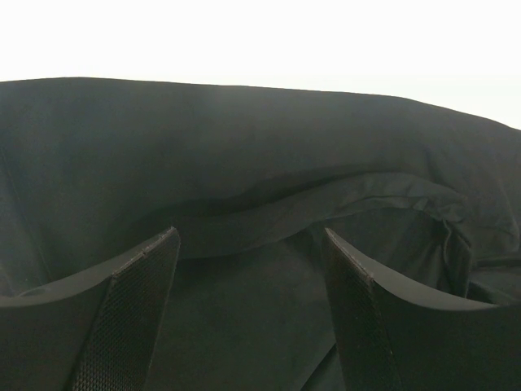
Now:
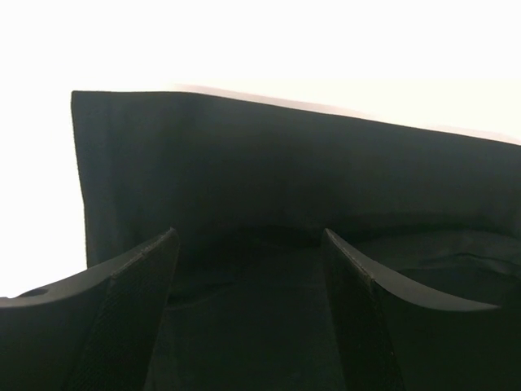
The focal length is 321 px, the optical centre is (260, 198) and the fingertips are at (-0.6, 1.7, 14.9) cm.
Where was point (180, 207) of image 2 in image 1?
[90, 200]
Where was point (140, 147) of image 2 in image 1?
[31, 141]
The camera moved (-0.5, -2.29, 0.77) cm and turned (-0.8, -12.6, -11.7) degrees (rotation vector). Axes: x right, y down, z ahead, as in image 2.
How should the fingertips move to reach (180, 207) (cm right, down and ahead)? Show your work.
Match in image 1: (90, 200)
Lens distortion: small
Corrected for the turn = (90, 200) rotated by (0.8, 12.6, 11.7) degrees = (175, 171)
Shift in y = 171 − 207 = -36 px
Pixels from centre = 171 − 198 = -27 px
Depth = (focal length × move down − pixels from centre × move ahead) ÷ shift = (321 × (-2.29) − (-27) × 0.77) ÷ (-36) = (-735.09 − (-20.79)) ÷ (-36) = -714.3 ÷ (-36) = 19.8 cm
Right of the camera = (x − centre x) × depth ÷ focal length = (180 − 260) × 19.8 ÷ 321 = -4.9 cm
Down from the camera = (y − centre y) × depth ÷ focal length = (207 − 198) × 19.8 ÷ 321 = 0.6 cm
From the fingertips = (right, down, depth) − fingertips = (-4.9, 0.6, 19.8) − (-0.6, 1.7, 14.9) = (-4.3, -1.1, 4.9) cm
Between the fingers? no
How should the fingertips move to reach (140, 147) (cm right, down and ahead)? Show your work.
Match in image 1: (31, 141)
Lens distortion: small
Corrected for the turn = (31, 141) rotated by (0.8, 12.6, 11.7) degrees = (138, 109)
Shift in y = 109 − 147 = -38 px
Pixels from centre = 109 − 198 = -89 px
Depth = (focal length × move down − pixels from centre × move ahead) ÷ shift = (321 × (-2.29) − (-89) × 0.77) ÷ (-38) = (-735.09 − (-68.53)) ÷ (-38) = -666.56 ÷ (-38) = 17.5 cm
Right of the camera = (x − centre x) × depth ÷ focal length = (140 − 260) × 17.5 ÷ 321 = -6.5 cm
Down from the camera = (y − centre y) × depth ÷ focal length = (147 − 198) × 17.5 ÷ 321 = -2.8 cm
From the fingertips = (right, down, depth) − fingertips = (-6.5, -2.8, 17.5) − (-0.6, 1.7, 14.9) = (-5.9, -4.5, 2.6) cm
Between the fingers? no
